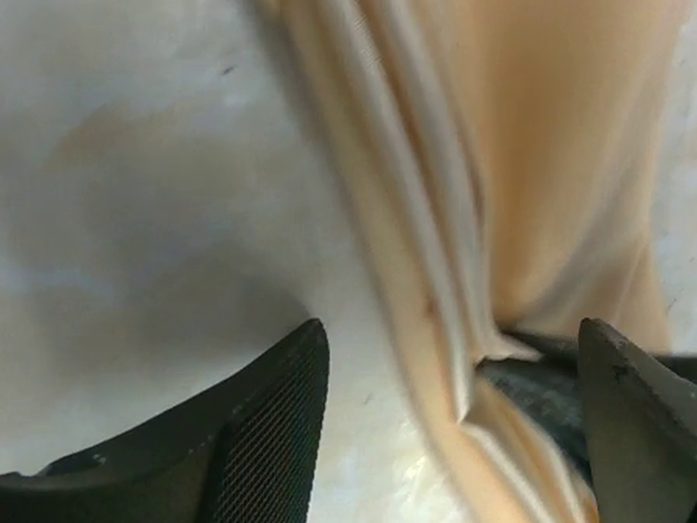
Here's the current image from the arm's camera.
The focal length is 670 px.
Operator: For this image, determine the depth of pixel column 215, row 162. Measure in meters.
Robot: From the lens, pixel column 215, row 162 is about 0.126 meters away.
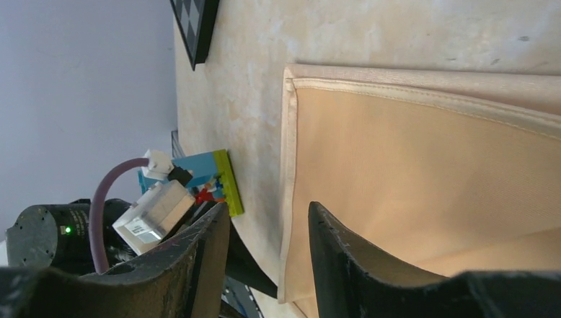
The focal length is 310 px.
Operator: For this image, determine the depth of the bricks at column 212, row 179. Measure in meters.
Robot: From the lens, the bricks at column 212, row 179 is about 0.447 meters away.
